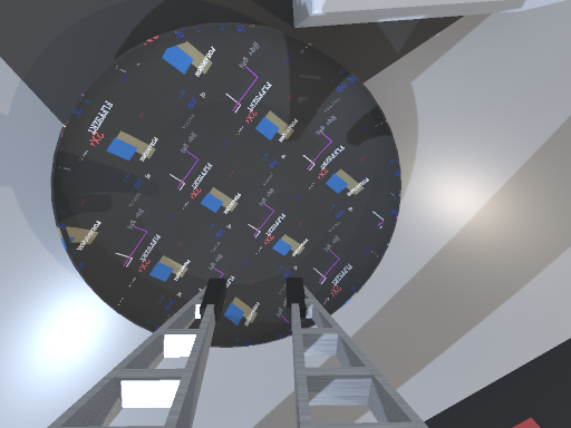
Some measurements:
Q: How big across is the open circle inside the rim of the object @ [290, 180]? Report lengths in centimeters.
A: 18.6cm
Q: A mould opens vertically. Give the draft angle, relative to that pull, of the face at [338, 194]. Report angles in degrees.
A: 69°
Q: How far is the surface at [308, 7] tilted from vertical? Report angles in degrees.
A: 1°
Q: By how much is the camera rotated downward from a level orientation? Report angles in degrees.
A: 65°
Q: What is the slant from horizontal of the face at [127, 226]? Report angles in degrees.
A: 26°
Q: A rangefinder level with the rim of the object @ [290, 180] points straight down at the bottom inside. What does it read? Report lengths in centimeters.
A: 2.4cm
